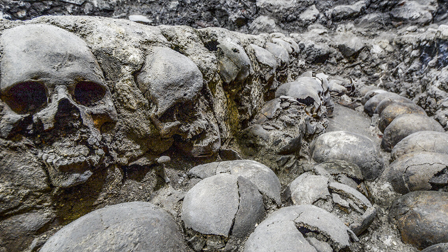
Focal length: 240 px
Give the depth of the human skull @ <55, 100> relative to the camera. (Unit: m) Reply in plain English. The range from the camera to the human skull @ <55, 100> is 0.290 meters.
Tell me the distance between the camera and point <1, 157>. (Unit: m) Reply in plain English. Point <1, 157> lies at roughly 0.274 meters from the camera.
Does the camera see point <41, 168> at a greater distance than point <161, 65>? No
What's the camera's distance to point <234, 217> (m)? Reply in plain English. The photo places point <234, 217> at a depth of 0.329 meters.
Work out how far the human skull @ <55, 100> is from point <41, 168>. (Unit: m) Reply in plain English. A string stretched from the human skull @ <55, 100> to point <41, 168> would measure 0.084 meters.
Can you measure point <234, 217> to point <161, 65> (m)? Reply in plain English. The distance separating point <234, 217> and point <161, 65> is roughly 0.250 meters.
